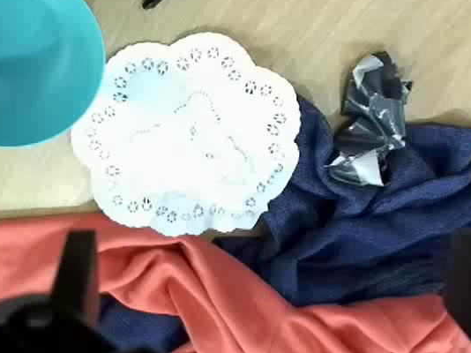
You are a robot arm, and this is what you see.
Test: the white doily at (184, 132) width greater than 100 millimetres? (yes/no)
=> Yes
